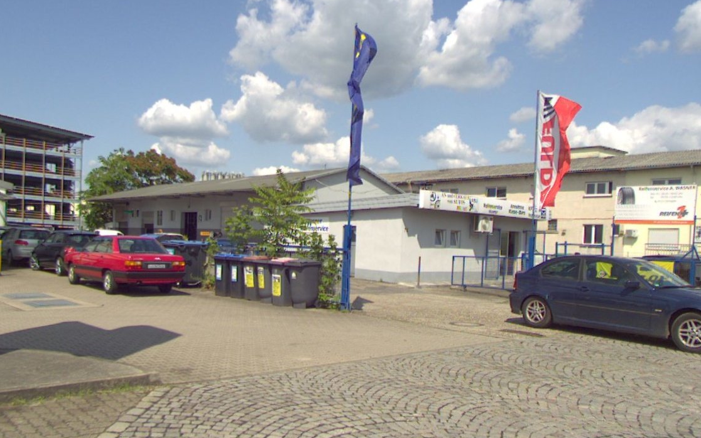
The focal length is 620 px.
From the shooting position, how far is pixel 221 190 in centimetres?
4723

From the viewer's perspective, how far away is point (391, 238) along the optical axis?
912 inches

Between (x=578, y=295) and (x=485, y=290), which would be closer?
(x=578, y=295)

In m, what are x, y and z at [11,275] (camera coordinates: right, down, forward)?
(-10.39, 1.65, 18.20)

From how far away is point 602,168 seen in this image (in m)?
46.7

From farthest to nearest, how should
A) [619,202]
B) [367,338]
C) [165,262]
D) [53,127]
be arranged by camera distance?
[53,127] → [619,202] → [165,262] → [367,338]

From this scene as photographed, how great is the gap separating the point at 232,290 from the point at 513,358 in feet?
29.5

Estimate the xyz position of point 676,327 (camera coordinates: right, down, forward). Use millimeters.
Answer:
(5095, 1666, 10263)

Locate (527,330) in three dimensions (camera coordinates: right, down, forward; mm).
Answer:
(3121, 1918, 11303)

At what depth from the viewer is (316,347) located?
8.57 m

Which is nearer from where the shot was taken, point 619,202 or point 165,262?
point 165,262

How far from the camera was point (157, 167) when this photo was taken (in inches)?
2867

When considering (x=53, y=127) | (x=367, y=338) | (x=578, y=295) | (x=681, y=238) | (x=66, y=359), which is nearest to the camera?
(x=66, y=359)

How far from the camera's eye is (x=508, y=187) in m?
52.2

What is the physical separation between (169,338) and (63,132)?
75538 millimetres

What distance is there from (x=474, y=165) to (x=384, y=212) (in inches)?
1504

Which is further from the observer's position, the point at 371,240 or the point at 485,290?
the point at 371,240

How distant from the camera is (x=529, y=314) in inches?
482

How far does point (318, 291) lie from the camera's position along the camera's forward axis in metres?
14.1

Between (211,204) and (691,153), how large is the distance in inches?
1437

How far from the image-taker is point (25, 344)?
24.9 ft

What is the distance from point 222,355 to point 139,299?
23.3 ft

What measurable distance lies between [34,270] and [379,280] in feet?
40.3
